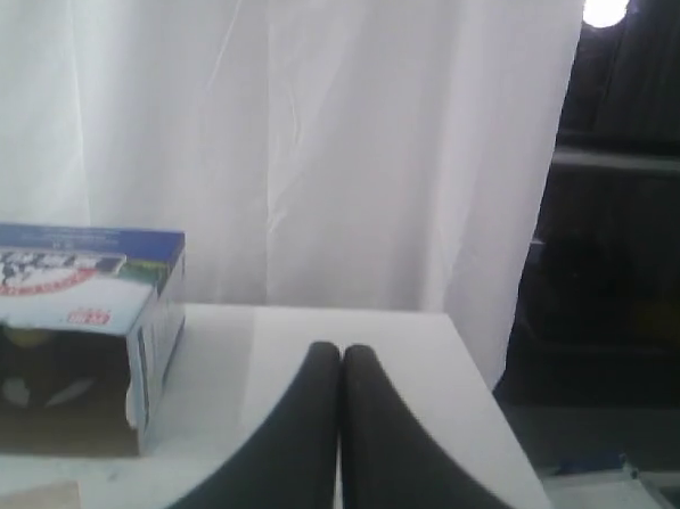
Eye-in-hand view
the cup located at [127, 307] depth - Can't see any cup.
depth of the box located at [82, 273] - 55 cm.
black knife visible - False.
